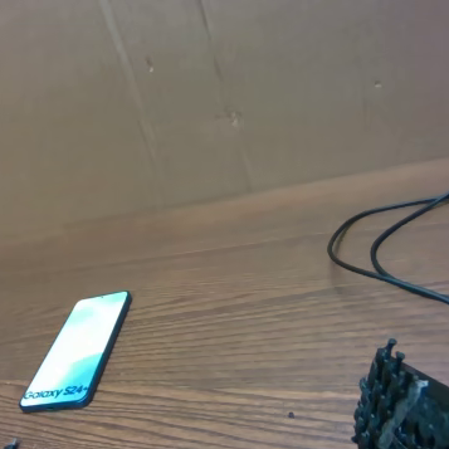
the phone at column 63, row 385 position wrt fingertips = 10.1 centimeters left / 22.4 centimeters down / 21.1 centimeters forward.
